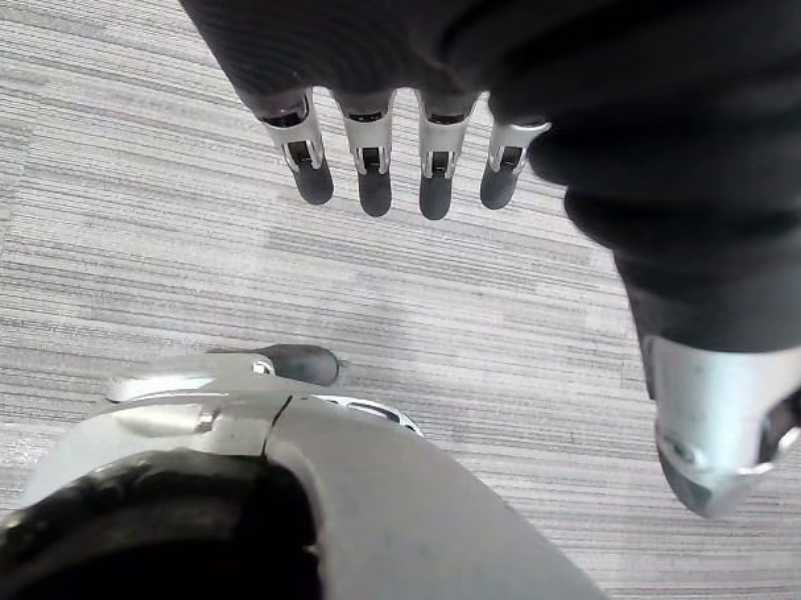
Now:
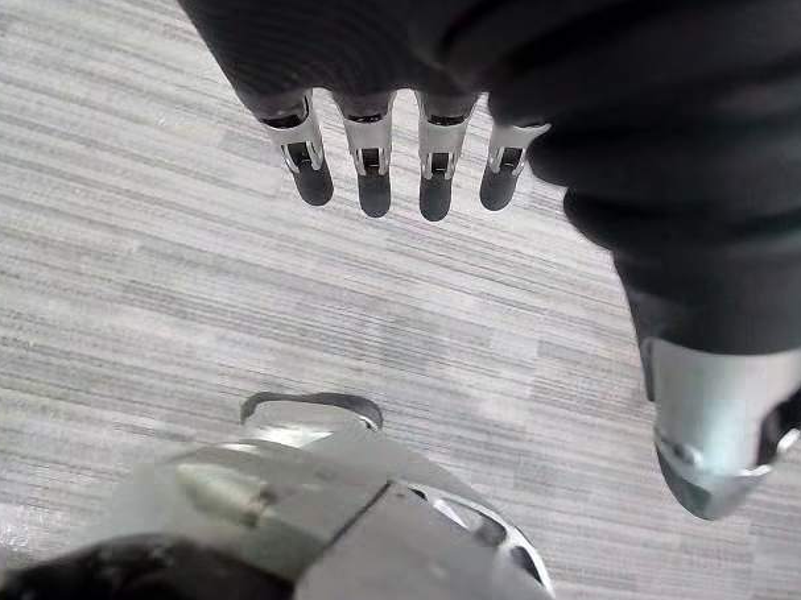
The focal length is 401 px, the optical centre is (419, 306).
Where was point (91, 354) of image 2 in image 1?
[287, 300]
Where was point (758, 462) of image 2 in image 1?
on the gripper
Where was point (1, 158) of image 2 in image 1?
[182, 130]
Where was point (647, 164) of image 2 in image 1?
on the gripper
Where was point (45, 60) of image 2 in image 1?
hidden
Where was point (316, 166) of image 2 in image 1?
on the gripper
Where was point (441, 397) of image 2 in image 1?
[577, 316]
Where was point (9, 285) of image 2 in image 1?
[210, 245]
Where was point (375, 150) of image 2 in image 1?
on the gripper
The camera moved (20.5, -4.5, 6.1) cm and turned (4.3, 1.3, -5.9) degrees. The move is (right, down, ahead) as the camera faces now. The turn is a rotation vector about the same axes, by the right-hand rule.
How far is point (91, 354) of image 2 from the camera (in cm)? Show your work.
Same point in image 1: (287, 300)
Lens distortion: small
Corrected for the turn = (287, 300) rotated by (-4.3, -1.3, 5.9) degrees = (277, 316)
Disparity in x = 277 − 91 = 186 px
Pixels from centre = 277 − 419 = -142 px
Depth = (focal length × move right − pixels from centre × move ahead) / disparity = (401 × 20.5 − (-142) × 6.1) / 186 = (8220.5 − (-866.2)) / 186 = 9086.7 / 186 = 48.9 cm
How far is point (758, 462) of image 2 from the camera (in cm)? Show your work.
Same point in image 1: it moves with the camera, so can't triangulate
Estimated depth ≈ 8.5 cm
